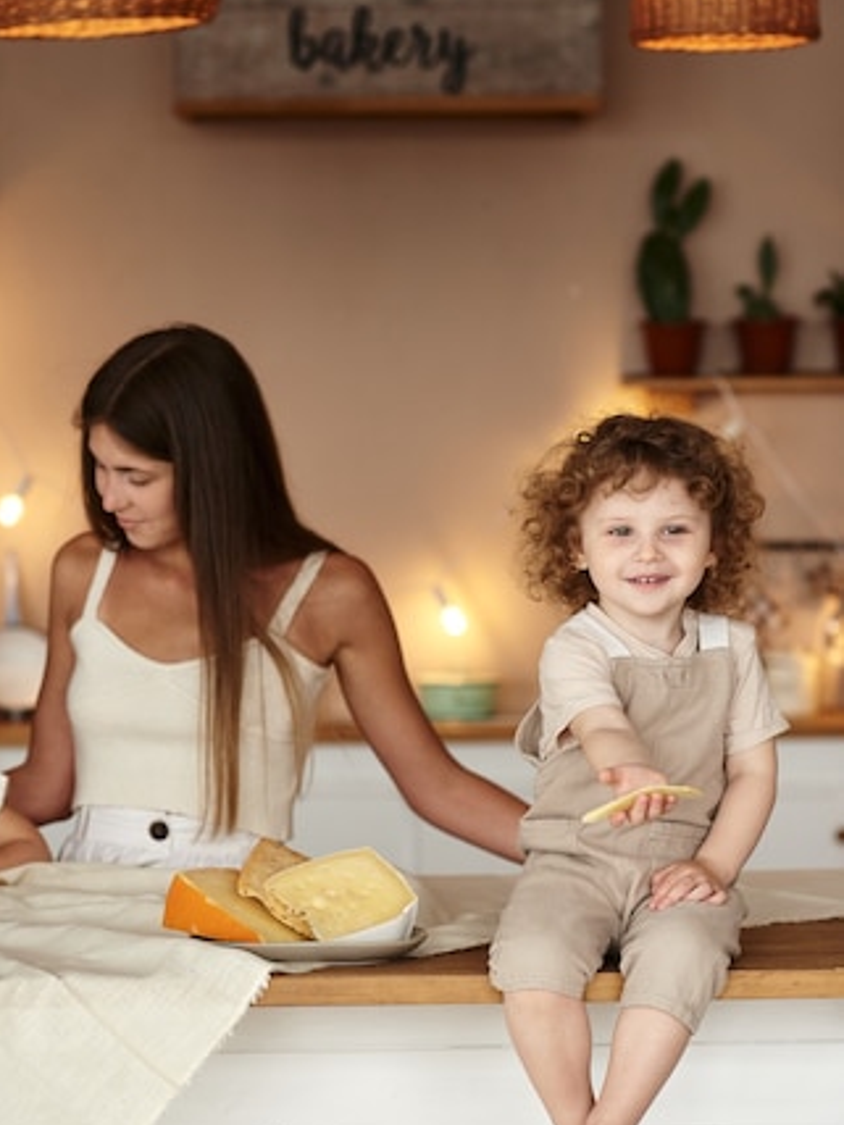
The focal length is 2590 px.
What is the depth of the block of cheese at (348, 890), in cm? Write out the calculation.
Edge pixels: (261, 898), (417, 895)
Real span ≈ 14.2 cm
Span in pixels = sqrt((417 - 261)^2 + (898 - 895)^2) = 156 px
Distance = focal length * real span / span in pixels = 2590 * 14.2 / 156 = 235.8 cm
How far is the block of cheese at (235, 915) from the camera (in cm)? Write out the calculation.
Edge pixels: (162, 924), (296, 935)
Real span ≈ 12.1 cm
Span in pixels = sqrt((296 - 162)^2 + (935 - 924)^2) = 134 px
Distance = focal length * real span / span in pixels = 2590 * 12.1 / 134 = 233.9 cm
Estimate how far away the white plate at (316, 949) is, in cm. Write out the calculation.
Edge pixels: (214, 942), (424, 929)
Real span ≈ 18.8 cm
Span in pixels = sqrt((424 - 214)^2 + (942 - 929)^2) = 210 px
Distance = focal length * real span / span in pixels = 2590 * 18.8 / 210 = 231.9 cm
